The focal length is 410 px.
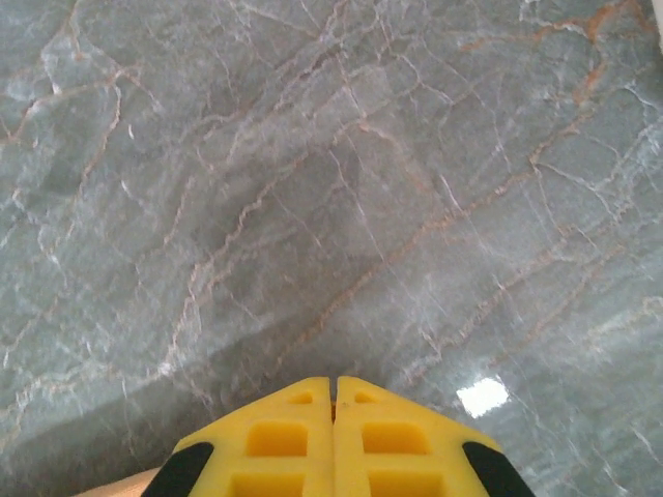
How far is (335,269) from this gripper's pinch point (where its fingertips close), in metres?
0.035

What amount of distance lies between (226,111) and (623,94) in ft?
0.360

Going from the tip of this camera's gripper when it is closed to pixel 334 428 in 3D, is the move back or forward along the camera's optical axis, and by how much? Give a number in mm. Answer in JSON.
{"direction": "back", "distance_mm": 25}

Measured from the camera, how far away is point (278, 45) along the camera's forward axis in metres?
0.104

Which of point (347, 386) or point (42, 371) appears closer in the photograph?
point (347, 386)

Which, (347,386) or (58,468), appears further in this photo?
(58,468)

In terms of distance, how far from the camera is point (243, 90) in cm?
10.5

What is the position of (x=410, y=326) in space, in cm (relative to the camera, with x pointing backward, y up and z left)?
(-11.8, -2.4, -2.2)

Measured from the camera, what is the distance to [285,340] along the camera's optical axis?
4.55 inches

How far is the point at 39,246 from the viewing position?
10.7 centimetres

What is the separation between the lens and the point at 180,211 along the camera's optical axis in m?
0.108

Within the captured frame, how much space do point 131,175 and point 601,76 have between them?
0.131m

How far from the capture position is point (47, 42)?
10.0 cm

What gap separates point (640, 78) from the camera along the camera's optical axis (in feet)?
0.368

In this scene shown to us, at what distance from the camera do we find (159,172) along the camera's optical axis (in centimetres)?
10.6

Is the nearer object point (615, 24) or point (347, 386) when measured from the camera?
point (347, 386)

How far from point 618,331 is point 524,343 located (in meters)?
0.030

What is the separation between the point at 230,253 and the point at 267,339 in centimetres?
2.7

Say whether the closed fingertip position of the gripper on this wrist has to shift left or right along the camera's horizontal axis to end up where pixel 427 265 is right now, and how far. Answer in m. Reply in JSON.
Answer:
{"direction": "right", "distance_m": 0.026}

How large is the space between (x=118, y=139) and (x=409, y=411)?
0.096 m

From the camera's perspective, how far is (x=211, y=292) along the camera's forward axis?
11.2 centimetres

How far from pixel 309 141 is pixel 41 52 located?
70 millimetres

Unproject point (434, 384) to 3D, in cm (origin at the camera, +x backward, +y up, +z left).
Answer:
(-12.1, -4.2, -3.0)

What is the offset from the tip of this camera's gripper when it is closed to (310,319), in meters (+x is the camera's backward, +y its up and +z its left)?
(-0.022, 0.014, 0.008)

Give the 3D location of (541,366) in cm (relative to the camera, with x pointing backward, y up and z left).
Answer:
(-12.3, -3.7, -6.3)
